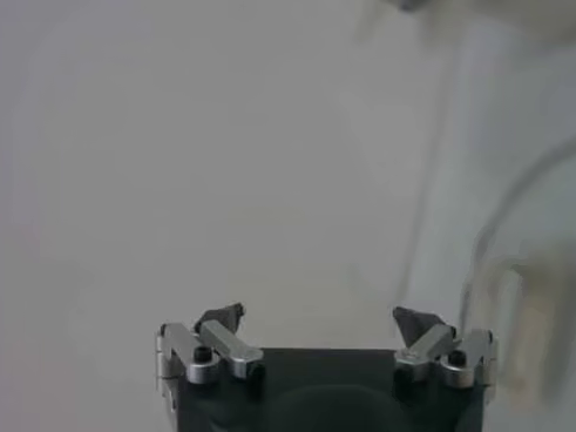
Find the distance between pixel 175,94 and the camera. about 52.3 cm
Depth of pixel 425,276 from the viewer? about 50.1 cm
From the camera's point of view, which is nearer: pixel 97,86 or pixel 569,182? pixel 569,182
22 cm — is pixel 191,149 closer than that to the camera? (Y/N) N
What distance is pixel 563,275 from the camera at? about 27.9 cm
How far away does pixel 94,353 sit from the point where this was shot? about 57.1 cm
How long would a straight line from pixel 569,182 to pixel 191,149 be? about 43.0 cm
